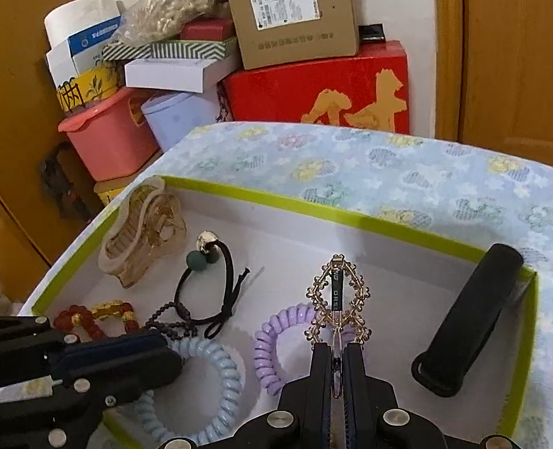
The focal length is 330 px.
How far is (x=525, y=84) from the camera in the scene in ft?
1.972

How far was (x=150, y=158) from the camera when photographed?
2.689ft

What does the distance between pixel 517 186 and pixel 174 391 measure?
10.45 inches

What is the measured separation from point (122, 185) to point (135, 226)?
638 mm

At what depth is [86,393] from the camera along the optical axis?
96 millimetres

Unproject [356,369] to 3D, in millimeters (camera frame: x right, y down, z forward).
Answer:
(24, 45, 93)

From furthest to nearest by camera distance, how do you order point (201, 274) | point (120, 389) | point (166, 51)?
1. point (166, 51)
2. point (201, 274)
3. point (120, 389)

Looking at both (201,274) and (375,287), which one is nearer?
(375,287)

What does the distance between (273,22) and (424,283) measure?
2.065 feet

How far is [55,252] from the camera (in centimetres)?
73.7

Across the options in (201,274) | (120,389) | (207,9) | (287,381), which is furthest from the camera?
(207,9)

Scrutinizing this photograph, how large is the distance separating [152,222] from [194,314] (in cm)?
7.1

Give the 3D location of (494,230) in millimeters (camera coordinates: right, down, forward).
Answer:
(136, 0, 174)

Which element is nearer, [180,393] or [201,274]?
[180,393]

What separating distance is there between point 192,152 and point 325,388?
0.319 m

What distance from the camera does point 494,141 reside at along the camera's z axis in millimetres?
741

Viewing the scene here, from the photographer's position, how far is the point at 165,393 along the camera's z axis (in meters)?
0.151

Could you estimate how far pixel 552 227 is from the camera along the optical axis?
16.2cm

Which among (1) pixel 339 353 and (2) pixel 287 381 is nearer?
(1) pixel 339 353

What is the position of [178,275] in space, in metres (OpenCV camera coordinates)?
(-0.067, 0.032, 0.213)

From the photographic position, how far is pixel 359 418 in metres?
0.070

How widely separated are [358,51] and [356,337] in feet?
2.224

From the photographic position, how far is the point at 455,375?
91 mm
